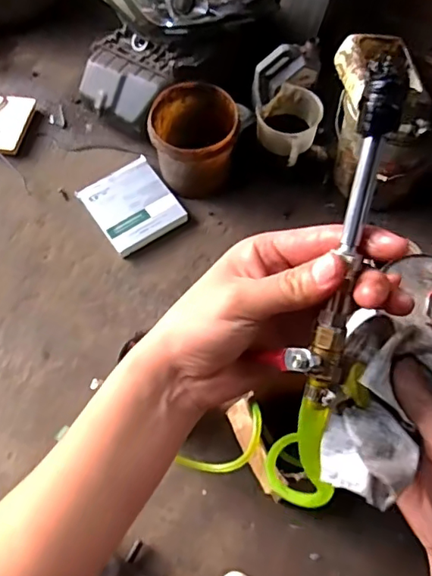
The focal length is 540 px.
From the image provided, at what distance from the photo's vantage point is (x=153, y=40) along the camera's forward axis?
1.743 meters

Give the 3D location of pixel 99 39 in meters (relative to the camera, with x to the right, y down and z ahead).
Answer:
(-0.395, -0.842, 1.821)

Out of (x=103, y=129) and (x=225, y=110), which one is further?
(x=103, y=129)

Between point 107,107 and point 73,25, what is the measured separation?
41.0cm

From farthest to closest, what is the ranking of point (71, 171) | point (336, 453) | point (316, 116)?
point (71, 171), point (316, 116), point (336, 453)

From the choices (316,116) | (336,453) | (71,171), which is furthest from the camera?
(71,171)

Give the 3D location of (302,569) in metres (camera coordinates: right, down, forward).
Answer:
(0.211, 0.687, 1.296)

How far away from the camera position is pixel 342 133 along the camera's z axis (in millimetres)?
1576

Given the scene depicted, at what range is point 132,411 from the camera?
0.298 metres

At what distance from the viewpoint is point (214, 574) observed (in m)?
1.283

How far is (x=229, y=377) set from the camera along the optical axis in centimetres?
30.1

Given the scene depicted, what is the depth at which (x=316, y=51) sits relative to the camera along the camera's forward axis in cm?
169.2

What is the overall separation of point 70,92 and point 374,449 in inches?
78.31

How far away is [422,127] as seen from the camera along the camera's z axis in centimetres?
136.6

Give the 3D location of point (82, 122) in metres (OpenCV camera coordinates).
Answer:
(-0.475, -0.588, 1.893)

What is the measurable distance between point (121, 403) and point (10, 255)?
1.491 m

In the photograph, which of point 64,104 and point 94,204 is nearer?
point 94,204

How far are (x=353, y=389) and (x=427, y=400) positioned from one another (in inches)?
1.69

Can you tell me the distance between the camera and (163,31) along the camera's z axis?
170.4 cm

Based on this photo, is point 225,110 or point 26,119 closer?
point 225,110

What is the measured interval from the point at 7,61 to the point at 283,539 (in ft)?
6.173

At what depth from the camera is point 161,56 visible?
67.33 inches

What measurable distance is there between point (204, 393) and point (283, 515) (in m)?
1.183
